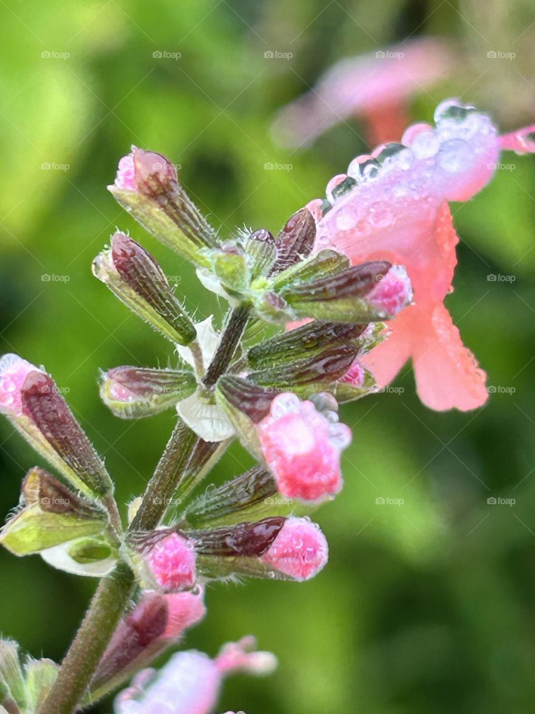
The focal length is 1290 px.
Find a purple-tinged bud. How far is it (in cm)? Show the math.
Location: (63, 434)
Edge pixels: (27, 375), (101, 495)
Apparent span = √((101 - 27)² + (495 - 375)²) = 141 px
True span ≈ 1.0 cm
Distance from the camera = focal length · true span / apparent span = 1290 · 1.0 / 141 = 9.1 cm
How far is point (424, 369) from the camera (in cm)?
10.0
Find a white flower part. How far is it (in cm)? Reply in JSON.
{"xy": [74, 567], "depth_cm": 9.4}
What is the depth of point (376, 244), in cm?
9.9
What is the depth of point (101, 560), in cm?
9.2
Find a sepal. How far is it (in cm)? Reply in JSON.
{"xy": [162, 205], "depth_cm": 9.2}
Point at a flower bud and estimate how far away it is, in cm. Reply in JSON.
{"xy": [262, 549], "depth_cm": 8.9}
